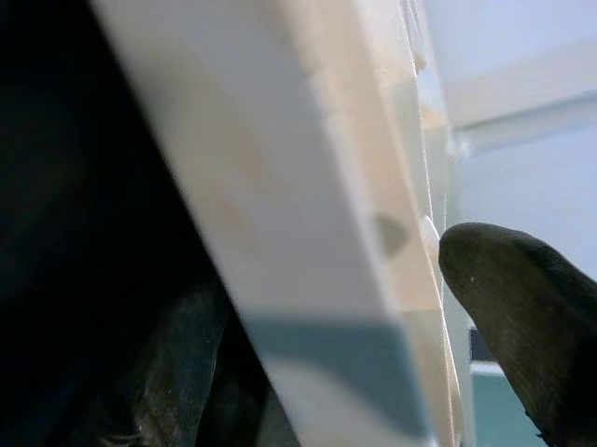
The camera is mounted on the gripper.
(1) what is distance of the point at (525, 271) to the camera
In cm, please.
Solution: 7.0 cm
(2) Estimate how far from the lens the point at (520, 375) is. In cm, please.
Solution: 7.0 cm
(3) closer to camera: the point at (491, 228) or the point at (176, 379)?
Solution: the point at (176, 379)
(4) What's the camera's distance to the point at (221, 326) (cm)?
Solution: 8.0 cm
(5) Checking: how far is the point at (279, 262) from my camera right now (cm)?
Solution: 7.2 cm
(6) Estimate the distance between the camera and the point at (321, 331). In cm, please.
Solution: 8.0 cm
